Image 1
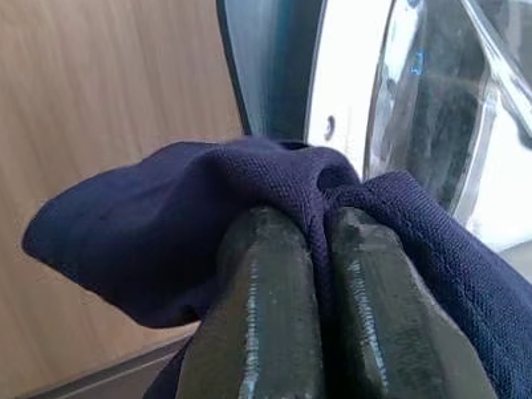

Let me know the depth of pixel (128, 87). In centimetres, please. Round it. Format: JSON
{"value_cm": 56}
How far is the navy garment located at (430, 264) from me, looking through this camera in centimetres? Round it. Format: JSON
{"value_cm": 9}
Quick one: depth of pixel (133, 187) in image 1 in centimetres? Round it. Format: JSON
{"value_cm": 13}
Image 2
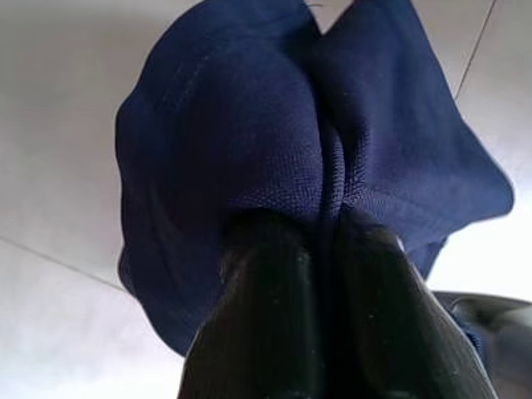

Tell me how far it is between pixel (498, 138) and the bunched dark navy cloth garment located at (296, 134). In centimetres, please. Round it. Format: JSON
{"value_cm": 54}
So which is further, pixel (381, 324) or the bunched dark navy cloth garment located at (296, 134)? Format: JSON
{"value": "bunched dark navy cloth garment located at (296, 134)"}
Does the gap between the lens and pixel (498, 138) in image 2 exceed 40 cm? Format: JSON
{"value": true}
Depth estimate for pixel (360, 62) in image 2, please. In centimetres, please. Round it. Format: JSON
{"value_cm": 12}
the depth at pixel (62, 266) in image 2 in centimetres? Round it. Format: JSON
{"value_cm": 68}
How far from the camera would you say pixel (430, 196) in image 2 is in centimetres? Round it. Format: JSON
{"value_cm": 12}
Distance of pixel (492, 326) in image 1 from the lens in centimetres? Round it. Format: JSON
{"value_cm": 9}
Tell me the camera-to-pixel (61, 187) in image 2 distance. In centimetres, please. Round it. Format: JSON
{"value_cm": 68}
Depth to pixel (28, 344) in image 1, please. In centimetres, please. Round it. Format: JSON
{"value_cm": 67}
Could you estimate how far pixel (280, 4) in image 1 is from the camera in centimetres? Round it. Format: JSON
{"value_cm": 22}
